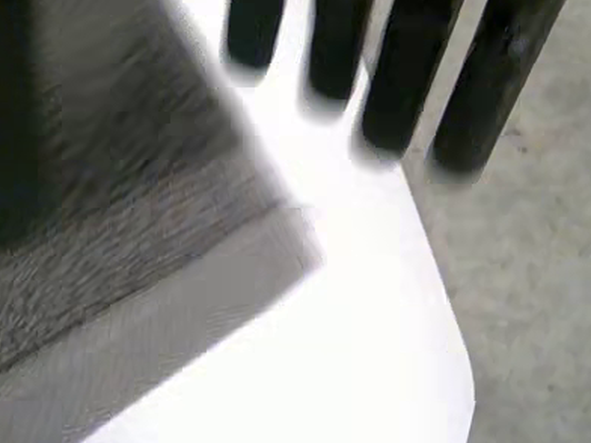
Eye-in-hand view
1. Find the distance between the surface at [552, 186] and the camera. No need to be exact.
56 centimeters
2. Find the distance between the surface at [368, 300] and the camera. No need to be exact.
42 centimeters
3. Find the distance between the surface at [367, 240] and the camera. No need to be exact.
45 centimeters
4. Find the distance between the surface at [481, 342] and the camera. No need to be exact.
64 centimeters
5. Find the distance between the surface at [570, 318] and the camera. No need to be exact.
60 centimeters
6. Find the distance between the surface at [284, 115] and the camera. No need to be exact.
39 centimeters
